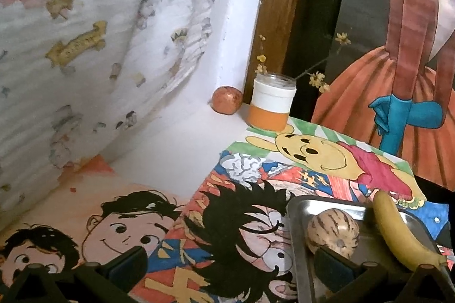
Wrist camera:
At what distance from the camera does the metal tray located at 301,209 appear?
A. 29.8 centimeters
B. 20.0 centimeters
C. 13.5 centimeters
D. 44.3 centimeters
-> A
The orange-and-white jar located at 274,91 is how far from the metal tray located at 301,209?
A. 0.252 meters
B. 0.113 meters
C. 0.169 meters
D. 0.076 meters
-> A
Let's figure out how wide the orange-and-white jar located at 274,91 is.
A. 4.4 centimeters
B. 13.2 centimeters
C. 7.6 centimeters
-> C
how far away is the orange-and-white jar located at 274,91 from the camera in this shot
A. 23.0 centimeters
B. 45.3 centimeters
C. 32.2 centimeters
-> B
